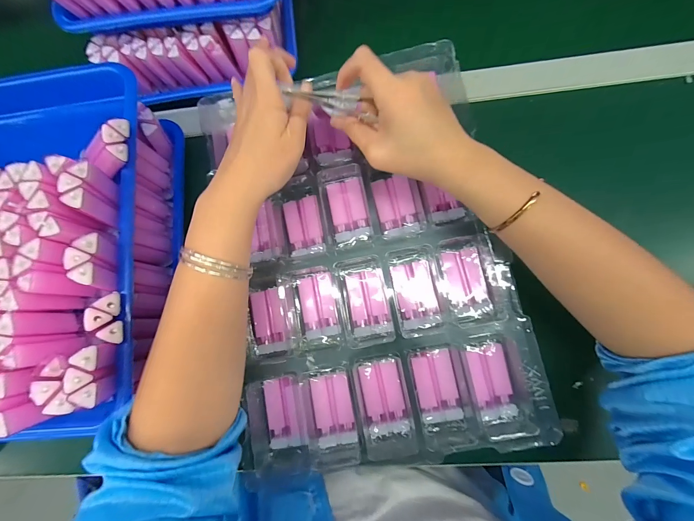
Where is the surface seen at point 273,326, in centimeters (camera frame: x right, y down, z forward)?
(-8.1, 7.2, 32.0)

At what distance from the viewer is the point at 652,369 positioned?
20.7 cm

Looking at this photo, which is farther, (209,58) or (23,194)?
(209,58)

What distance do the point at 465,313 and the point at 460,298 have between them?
0.015 meters

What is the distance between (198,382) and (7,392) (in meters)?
0.119

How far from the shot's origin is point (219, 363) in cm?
24.1

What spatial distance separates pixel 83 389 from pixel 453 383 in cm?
30.2

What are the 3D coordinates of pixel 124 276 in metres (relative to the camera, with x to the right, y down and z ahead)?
(-0.185, 0.014, 0.243)

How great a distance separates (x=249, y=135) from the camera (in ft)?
0.786

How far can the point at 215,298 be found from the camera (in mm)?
238

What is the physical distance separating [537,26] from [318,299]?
536 millimetres

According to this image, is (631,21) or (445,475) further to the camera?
(631,21)

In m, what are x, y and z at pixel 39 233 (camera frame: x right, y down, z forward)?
(-0.221, -0.020, 0.210)

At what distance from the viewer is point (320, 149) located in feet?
1.124

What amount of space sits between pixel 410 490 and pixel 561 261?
0.249 metres

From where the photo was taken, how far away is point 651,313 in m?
0.212

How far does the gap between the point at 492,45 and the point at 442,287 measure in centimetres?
46.4

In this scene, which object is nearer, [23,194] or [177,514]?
[177,514]

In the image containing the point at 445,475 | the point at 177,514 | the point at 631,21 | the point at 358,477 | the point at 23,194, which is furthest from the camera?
the point at 631,21

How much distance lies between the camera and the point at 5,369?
0.197m

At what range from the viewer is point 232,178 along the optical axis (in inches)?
9.35

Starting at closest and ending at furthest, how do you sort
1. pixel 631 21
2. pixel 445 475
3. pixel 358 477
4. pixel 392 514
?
pixel 392 514, pixel 358 477, pixel 445 475, pixel 631 21

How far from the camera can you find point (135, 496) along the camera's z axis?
190 millimetres
